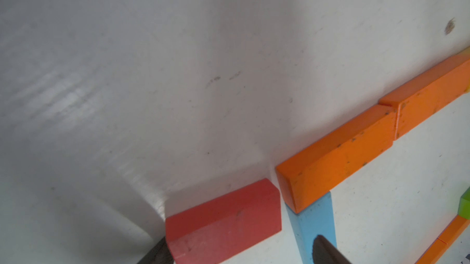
Using the gripper's own axes, the move from the fingertips to the red block @ (212, 231) is 1.1 cm to the left, 1.2 cm up and 0.4 cm back.
From the lens, the orange block @ (309, 174) is about 10.2 cm away.
Depth aside, aligning with the orange block @ (309, 174) needs a move of 4.3 cm to the right and 2.6 cm up.
The arm's lateral step to align the jaws with the blue block @ (313, 222) is 5.3 cm to the right.
